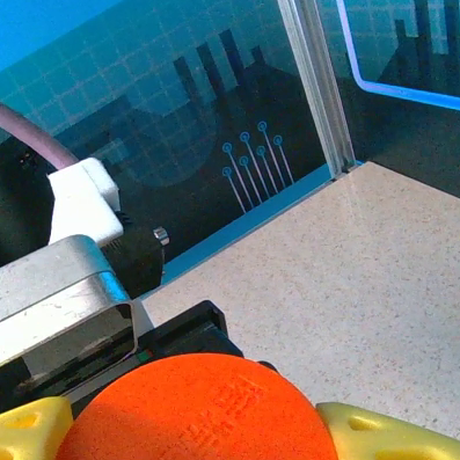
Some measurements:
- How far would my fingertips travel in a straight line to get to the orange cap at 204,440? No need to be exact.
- 0.02 metres
